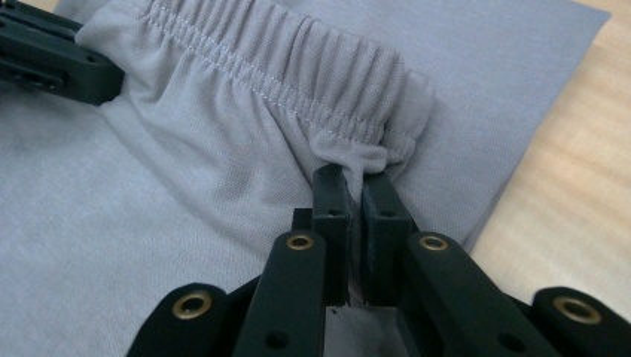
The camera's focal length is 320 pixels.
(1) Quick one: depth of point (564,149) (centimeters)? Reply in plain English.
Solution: The distance from the camera to point (564,149) is 11.7 cm.
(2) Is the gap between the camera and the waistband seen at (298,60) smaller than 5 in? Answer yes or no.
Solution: Yes
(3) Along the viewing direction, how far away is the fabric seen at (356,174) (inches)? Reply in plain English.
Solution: Relative to the camera, the fabric seen at (356,174) sits at a depth of 3.7 in.
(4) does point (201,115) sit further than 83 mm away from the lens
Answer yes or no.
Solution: Yes
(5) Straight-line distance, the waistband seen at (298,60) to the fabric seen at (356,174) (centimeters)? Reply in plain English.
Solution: Taking depth into account, the waistband seen at (298,60) and the fabric seen at (356,174) are 3.9 cm apart.
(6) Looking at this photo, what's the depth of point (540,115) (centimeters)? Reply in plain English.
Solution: Looking through the camera, point (540,115) is about 11.3 cm away.
